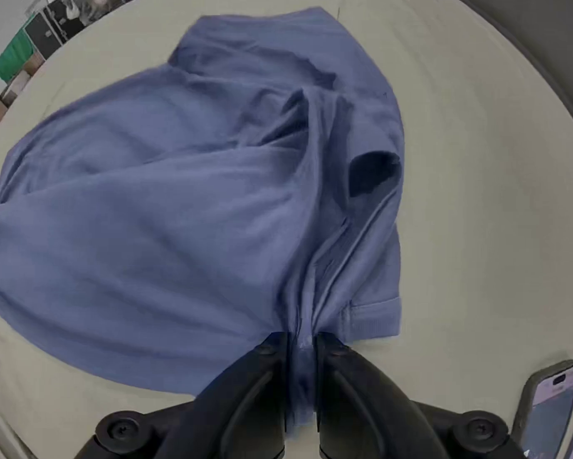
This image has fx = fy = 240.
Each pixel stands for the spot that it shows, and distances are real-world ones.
Length of the straight line joining the spot at pixel [202, 319] and the spot at pixel [233, 138]? A rough figure will do. 15cm
Looking at this photo, what's the depth of the spot at pixel [428, 57]? A rough figure will do. 18cm
Okay, the spot at pixel [202, 319] versus the spot at pixel [233, 138]: which one's closer to the camera? the spot at pixel [202, 319]
